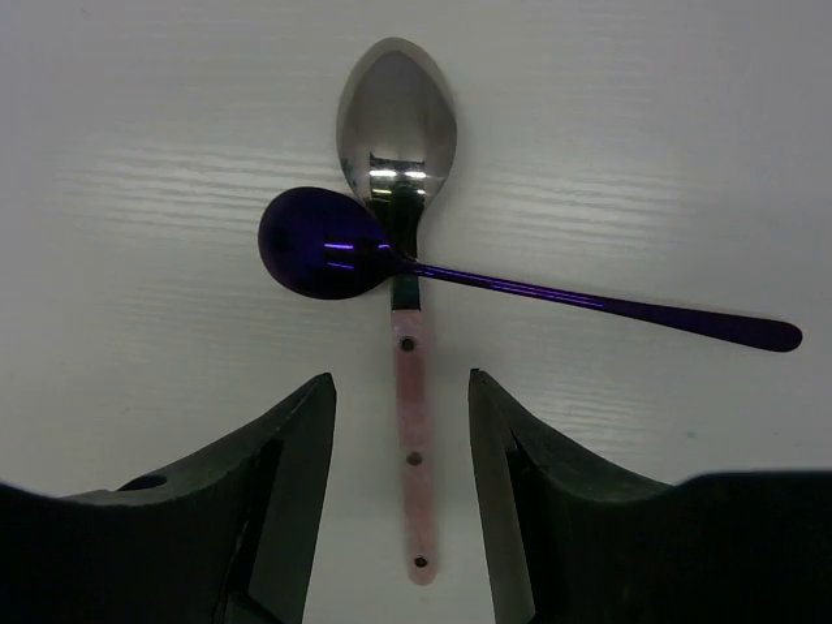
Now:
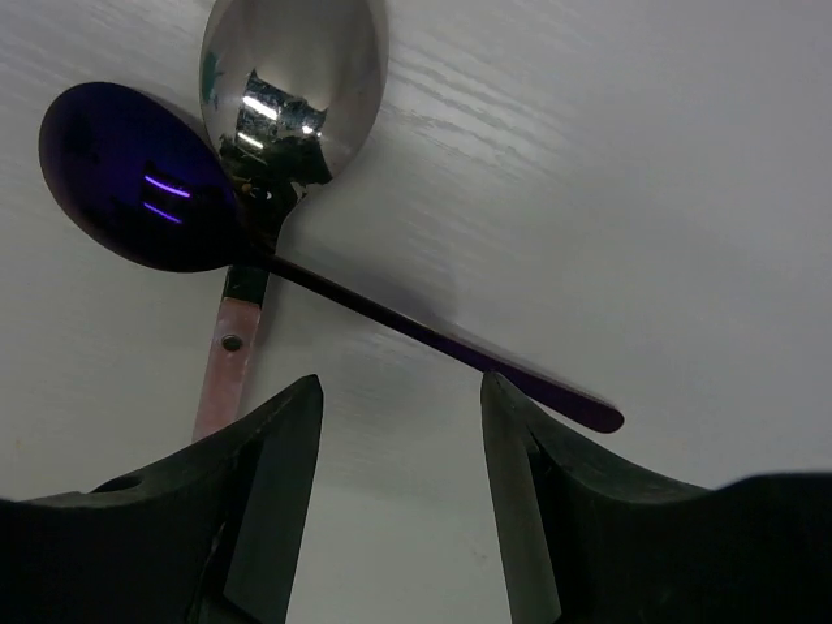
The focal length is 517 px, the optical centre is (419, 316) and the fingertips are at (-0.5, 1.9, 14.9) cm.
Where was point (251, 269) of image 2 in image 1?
[404, 279]
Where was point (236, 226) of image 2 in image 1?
[388, 254]
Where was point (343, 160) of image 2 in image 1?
[444, 186]
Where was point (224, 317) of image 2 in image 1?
[396, 324]
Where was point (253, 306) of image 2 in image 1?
[415, 310]
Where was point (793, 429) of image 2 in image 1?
out of view
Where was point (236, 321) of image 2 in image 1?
[405, 325]
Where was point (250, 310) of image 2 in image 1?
[414, 314]
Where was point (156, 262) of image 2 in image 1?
[342, 297]
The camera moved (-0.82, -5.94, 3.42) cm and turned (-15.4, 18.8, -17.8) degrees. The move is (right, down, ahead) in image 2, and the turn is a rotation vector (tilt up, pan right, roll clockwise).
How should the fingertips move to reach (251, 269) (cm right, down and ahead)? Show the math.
Same point in image 1: (404, 279)
Lens distortion: small
Corrected for the turn = (404, 279) rotated by (15.4, -18.8, 17.8) degrees = (259, 95)
Parallax in y = 95 − 269 = -174 px
Pixels from centre = 95 − 316 = -221 px
Depth = (focal length × move down − pixels from centre × move ahead) ÷ parallax = (517 × (-5.94) − (-221) × 3.42) ÷ (-174) = (-3070.98 − (-755.82)) ÷ (-174) = -2315.16 ÷ (-174) = 13.3 cm
Right of the camera = (x − centre x) × depth ÷ focal length = (251 − 419) × 13.3 ÷ 517 = -4.3 cm
Down from the camera = (y − centre y) × depth ÷ focal length = (269 − 316) × 13.3 ÷ 517 = -1.2 cm
Offset = (right, down, depth) − fingertips = (-4.3, -1.2, 13.3) − (-0.5, 1.9, 14.9) = (-3.8, -3.1, -1.6) cm
Would closing now pinch that exact spot? no
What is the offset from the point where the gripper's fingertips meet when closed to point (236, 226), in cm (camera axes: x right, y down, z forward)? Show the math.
Same point in image 1: (388, 254)
Lens distortion: small
Corrected for the turn = (388, 254) rotated by (15.4, -18.8, 17.8) degrees = (248, 58)
Parallax in y = 58 − 226 = -168 px
Pixels from centre = 58 − 316 = -258 px
Depth = (focal length × move down − pixels from centre × move ahead) ÷ parallax = (517 × (-5.94) − (-258) × 3.42) ÷ (-168) = (-3070.98 − (-882.36)) ÷ (-168) = -2188.62 ÷ (-168) = 13.0 cm
Right of the camera = (x − centre x) × depth ÷ focal length = (236 − 419) × 13.0 ÷ 517 = -4.6 cm
Down from the camera = (y − centre y) × depth ÷ focal length = (226 − 316) × 13.0 ÷ 517 = -2.3 cm
Offset = (right, down, depth) − fingertips = (-4.6, -2.3, 13.0) − (-0.5, 1.9, 14.9) = (-4.1, -4.2, -1.9) cm
Would closing now pinch that exact spot? no
